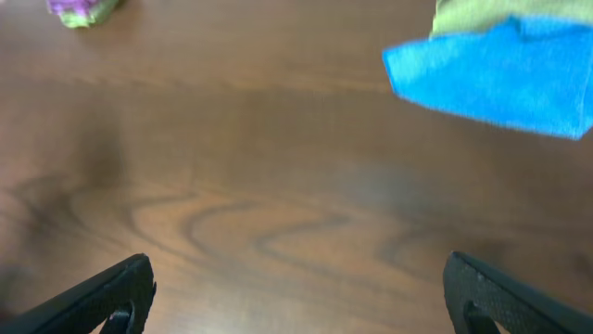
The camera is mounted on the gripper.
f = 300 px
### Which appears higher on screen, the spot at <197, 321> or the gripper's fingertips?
The gripper's fingertips

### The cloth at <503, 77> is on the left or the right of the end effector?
Right

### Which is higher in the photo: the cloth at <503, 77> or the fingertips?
The cloth at <503, 77>

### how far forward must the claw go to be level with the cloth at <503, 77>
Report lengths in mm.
293 mm

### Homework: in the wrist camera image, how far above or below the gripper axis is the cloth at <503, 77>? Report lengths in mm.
Up by 20 mm

